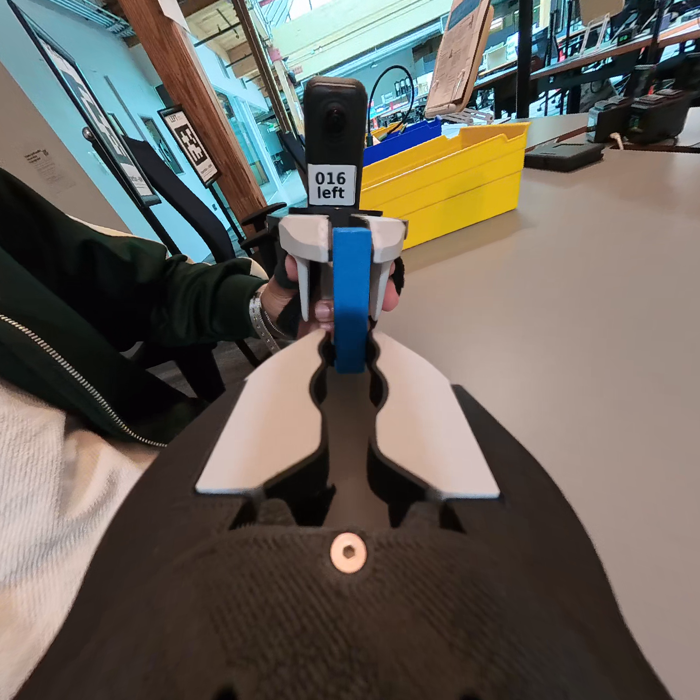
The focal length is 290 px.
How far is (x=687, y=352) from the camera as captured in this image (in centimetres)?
18.4

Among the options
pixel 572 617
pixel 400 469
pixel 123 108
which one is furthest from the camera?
pixel 123 108

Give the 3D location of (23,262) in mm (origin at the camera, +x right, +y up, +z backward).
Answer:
(-309, 83, -279)

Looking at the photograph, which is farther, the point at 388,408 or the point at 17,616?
the point at 17,616

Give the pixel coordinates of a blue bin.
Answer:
(409, 140)

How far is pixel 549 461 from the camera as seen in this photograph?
16.2 centimetres

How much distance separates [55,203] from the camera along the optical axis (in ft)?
9.84

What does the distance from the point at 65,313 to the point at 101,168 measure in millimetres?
4339

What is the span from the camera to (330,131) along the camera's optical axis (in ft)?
0.69

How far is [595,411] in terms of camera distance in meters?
0.17

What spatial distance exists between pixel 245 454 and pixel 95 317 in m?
0.38

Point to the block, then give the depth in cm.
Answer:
(350, 288), 11.9 cm

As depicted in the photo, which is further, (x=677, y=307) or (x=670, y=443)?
(x=677, y=307)

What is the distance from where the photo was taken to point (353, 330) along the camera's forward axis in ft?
0.42

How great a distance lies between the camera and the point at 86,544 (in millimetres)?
191

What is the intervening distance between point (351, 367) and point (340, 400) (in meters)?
0.12

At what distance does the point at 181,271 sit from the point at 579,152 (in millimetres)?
626

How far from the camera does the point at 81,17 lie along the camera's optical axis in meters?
3.53

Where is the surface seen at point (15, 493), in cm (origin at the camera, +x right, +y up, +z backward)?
(-19.9, -8.5, -17.5)
